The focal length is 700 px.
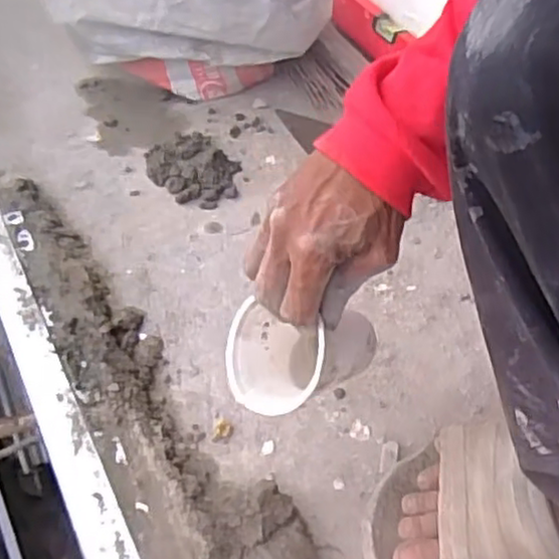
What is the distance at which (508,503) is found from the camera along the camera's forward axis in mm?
437

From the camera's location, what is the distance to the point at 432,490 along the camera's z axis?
49.4 cm

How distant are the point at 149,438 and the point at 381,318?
220mm

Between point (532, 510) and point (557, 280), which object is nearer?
point (557, 280)

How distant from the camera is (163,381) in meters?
0.593

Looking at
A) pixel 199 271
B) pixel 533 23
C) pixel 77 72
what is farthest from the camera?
pixel 77 72

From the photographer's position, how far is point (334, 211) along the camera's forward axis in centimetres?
38.9

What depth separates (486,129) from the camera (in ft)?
0.814

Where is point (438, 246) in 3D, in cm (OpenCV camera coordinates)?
(15.5, -3.2, 67.2)

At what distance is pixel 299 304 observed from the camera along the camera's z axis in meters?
0.404

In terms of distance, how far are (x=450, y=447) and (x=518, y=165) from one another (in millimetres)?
289

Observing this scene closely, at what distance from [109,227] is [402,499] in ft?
1.267

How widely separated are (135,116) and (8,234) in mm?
220

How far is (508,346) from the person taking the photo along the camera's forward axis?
1.180 feet

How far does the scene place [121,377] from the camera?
0.579m

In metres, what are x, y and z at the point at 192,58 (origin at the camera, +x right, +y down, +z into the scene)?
(-0.098, -0.249, 0.786)

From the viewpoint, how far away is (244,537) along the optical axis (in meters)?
0.490

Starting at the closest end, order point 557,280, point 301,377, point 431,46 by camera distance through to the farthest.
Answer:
point 557,280, point 431,46, point 301,377

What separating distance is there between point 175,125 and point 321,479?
17.71 inches

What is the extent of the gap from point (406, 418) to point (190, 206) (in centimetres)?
31.3

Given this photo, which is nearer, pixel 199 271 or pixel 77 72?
pixel 199 271

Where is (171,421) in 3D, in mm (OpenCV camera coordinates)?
(-83, 109, 564)
